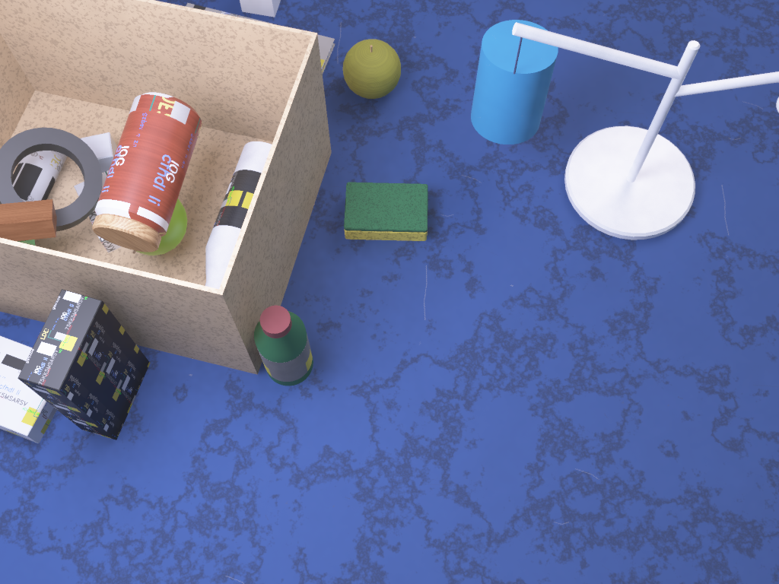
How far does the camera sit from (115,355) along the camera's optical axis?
34.51 inches

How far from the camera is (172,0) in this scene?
118.8cm

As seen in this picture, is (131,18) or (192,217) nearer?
(131,18)

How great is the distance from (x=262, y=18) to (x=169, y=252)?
364 mm

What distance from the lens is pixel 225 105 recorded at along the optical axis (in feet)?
3.42

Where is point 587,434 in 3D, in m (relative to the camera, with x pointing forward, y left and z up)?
(0.941, -0.214, -0.154)

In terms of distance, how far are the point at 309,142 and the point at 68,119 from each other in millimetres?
354

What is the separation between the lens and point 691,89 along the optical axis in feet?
2.92

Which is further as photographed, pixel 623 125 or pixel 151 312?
pixel 623 125

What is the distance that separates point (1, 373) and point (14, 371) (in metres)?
0.01

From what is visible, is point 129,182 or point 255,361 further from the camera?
point 255,361

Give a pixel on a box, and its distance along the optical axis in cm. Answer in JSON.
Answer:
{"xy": [86, 365], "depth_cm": 81.8}

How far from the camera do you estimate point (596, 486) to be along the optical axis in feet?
3.01

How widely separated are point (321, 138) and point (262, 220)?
0.677ft

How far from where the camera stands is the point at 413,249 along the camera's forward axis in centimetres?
103.2

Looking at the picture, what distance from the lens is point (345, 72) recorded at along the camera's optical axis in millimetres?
1083

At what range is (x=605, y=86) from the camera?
1127 mm

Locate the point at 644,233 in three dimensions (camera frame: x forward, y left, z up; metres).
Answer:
(1.024, -0.300, 0.069)
